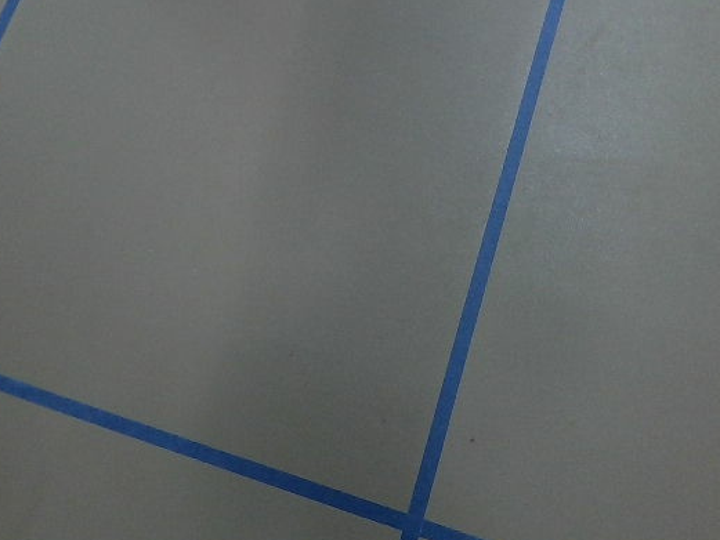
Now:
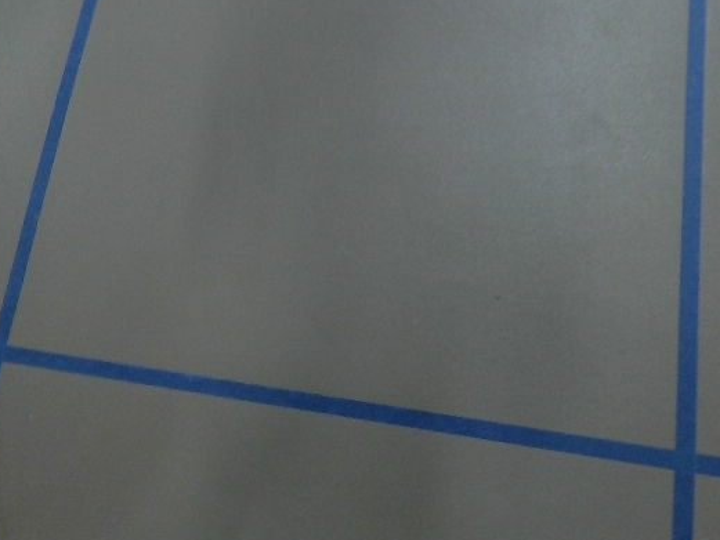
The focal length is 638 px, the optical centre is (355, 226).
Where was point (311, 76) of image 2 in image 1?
[175, 131]
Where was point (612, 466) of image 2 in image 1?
[354, 517]
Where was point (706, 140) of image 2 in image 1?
[498, 243]
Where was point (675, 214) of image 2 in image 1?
[455, 305]
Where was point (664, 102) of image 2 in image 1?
[469, 204]
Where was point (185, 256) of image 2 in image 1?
[34, 275]
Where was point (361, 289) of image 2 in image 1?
[177, 328]
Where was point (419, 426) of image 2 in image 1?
[200, 456]
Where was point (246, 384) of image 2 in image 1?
[63, 397]
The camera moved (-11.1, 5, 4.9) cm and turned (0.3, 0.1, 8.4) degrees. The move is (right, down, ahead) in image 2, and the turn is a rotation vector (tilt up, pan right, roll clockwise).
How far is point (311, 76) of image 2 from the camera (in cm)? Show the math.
Same point in image 1: (175, 131)
Lens distortion: small
Without the rotation = (175, 131) rotated by (-0.3, -0.1, -8.4) degrees = (162, 162)
Shift in x = 162 - 311 = -149 px
Pixels from centre = 162 - 355 = -193 px
Depth = (focal length × move right - pixels from centre × move ahead) / shift = (638 × (-11.1) - (-193) × 4.9) / (-149) = (-7081.8 - (-945.7)) / (-149) = -6136.1 / (-149) = 41.2 cm
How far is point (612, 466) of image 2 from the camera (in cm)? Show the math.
Same point in image 1: (354, 517)
Lens distortion: small
Without the rotation = (354, 517) rotated by (-0.3, -0.1, -8.4) degrees = (396, 518)
Shift in x = 396 - 612 = -216 px
Pixels from centre = 396 - 355 = 41 px
Depth = (focal length × move right - pixels from centre × move ahead) / shift = (638 × (-11.1) - 41 × 4.9) / (-216) = (-7081.8 - 200.9) / (-216) = -7282.7 / (-216) = 33.7 cm
